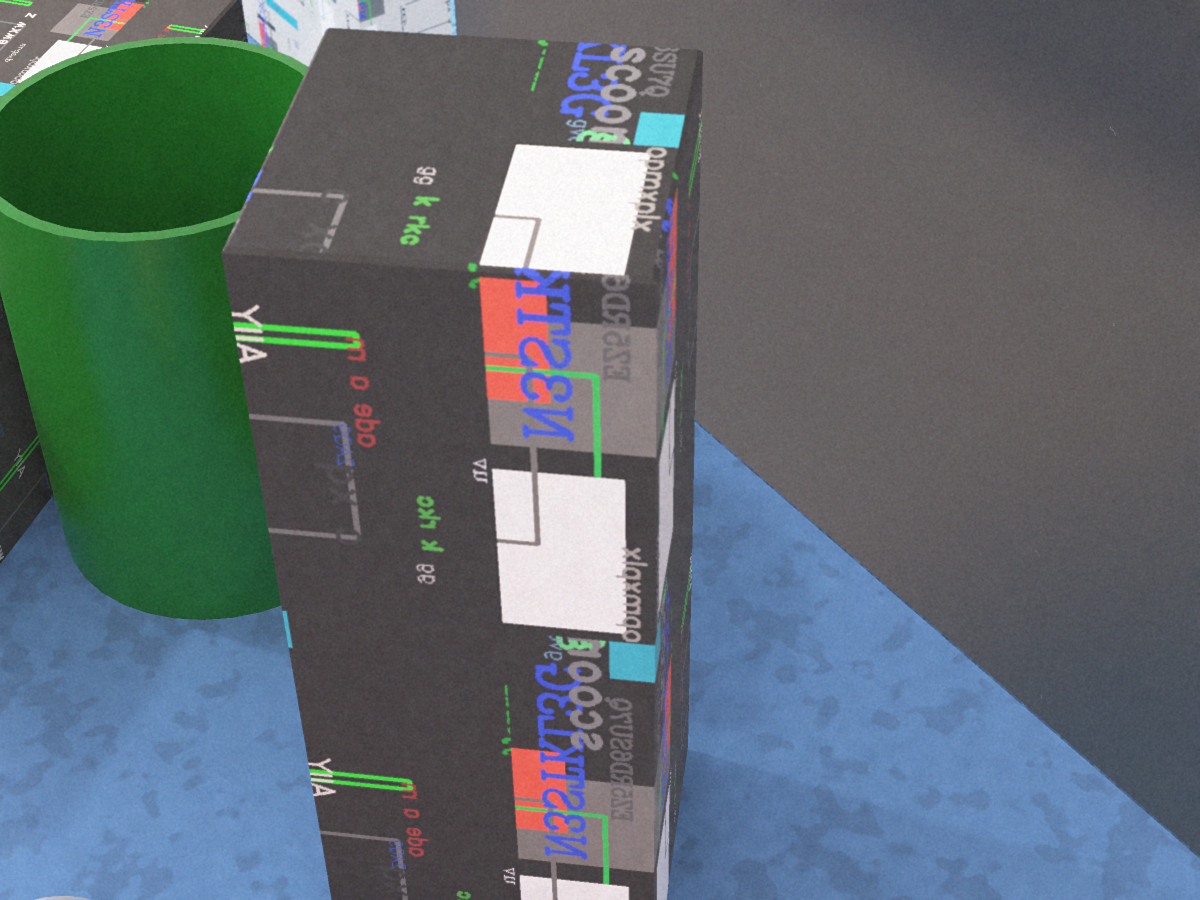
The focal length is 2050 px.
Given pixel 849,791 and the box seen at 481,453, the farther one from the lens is pixel 849,791.
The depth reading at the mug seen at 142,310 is 441 mm.
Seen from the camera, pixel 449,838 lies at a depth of 398 mm.
